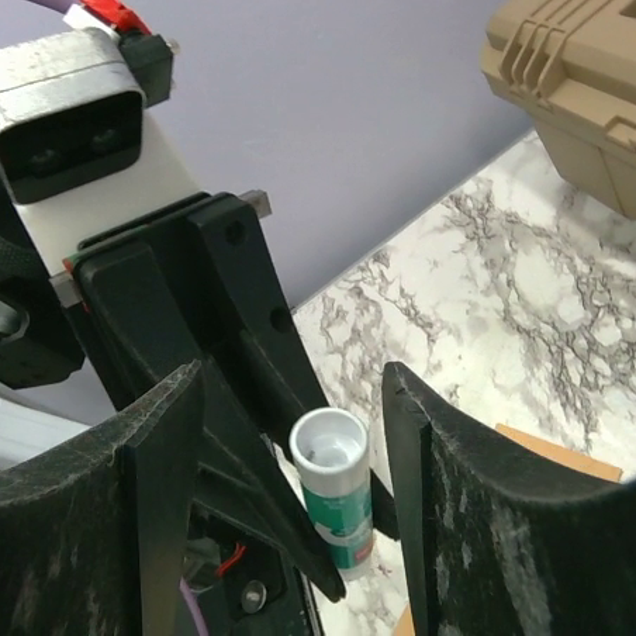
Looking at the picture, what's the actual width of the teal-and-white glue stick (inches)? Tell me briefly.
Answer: The width of the teal-and-white glue stick is 0.7 inches.
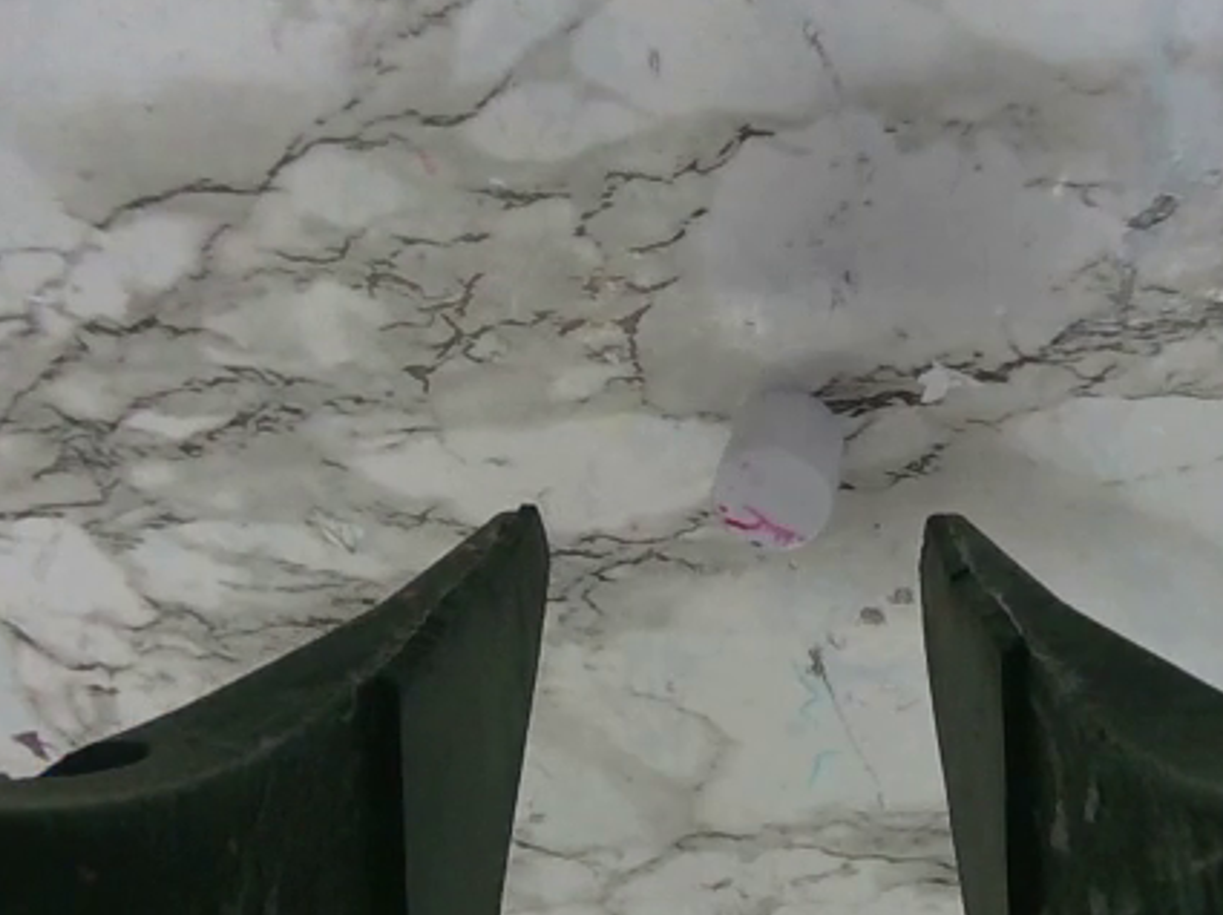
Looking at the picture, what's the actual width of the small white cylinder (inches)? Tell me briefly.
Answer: The width of the small white cylinder is 0.7 inches.
